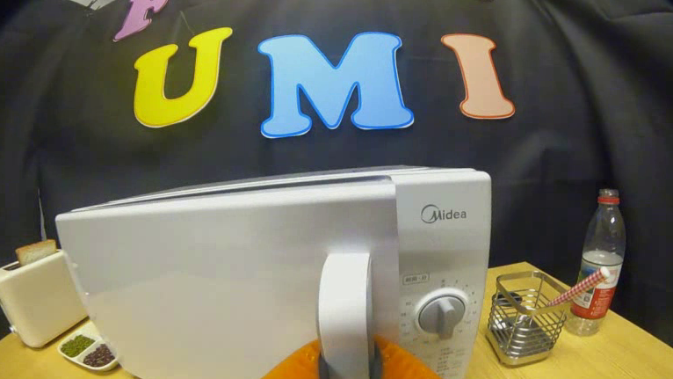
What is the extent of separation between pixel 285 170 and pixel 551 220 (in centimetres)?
65.8

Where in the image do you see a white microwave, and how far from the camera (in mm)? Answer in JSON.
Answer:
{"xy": [435, 201], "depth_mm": 170}

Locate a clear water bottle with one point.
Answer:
(599, 263)

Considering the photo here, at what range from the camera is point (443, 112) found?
2.043ft

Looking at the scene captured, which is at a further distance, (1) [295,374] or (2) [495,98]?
(2) [495,98]

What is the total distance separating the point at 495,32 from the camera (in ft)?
2.043

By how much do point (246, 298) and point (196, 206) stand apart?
2.34 inches

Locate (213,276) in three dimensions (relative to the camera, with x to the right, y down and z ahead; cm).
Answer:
(-6.5, 5.0, 13.4)

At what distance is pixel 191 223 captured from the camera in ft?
0.435

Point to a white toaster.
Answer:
[37, 298]

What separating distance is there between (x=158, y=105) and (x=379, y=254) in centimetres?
75.1

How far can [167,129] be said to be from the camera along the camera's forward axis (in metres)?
0.621

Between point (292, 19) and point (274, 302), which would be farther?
point (292, 19)

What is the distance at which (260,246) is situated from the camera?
0.419 feet

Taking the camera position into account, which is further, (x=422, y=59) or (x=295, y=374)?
(x=422, y=59)

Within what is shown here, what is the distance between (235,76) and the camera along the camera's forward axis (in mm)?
626

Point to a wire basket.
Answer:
[527, 329]

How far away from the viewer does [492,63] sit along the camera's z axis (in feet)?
2.031

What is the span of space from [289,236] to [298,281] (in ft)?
0.084

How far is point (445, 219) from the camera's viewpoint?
17.1 centimetres

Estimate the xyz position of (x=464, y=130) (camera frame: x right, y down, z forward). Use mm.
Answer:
(295, -167, 619)
